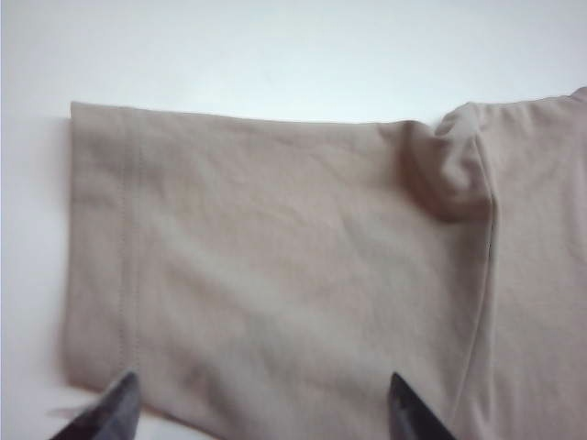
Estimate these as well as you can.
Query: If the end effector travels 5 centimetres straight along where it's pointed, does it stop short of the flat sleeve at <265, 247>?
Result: yes
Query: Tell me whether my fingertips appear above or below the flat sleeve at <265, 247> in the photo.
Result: below
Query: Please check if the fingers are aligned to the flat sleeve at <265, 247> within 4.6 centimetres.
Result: yes
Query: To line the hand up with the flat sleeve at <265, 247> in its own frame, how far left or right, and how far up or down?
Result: 0.9 centimetres to the left and 3.1 centimetres down
